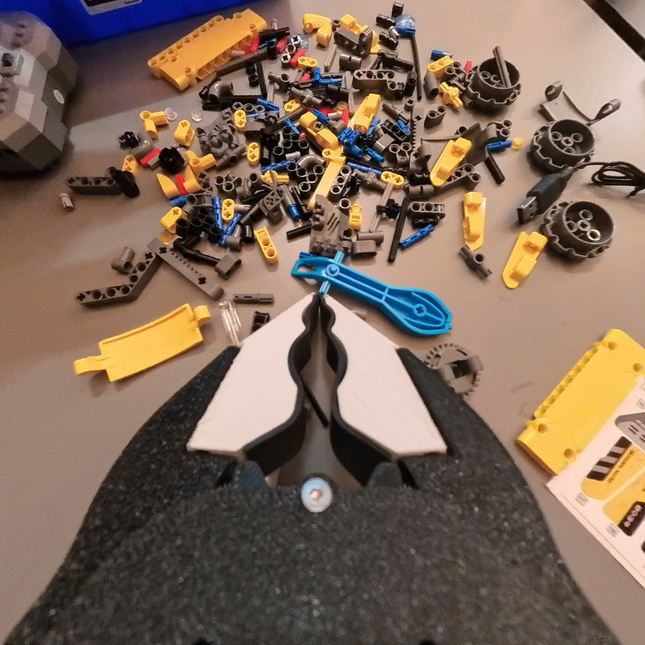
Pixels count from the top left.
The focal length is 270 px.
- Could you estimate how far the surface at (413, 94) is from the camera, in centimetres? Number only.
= 20.5
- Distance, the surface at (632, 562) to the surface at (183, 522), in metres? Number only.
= 0.211
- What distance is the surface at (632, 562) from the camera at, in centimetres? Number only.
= 13.2
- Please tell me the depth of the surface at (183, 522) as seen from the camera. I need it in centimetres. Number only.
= 4.8
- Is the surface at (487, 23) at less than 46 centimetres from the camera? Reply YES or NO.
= YES
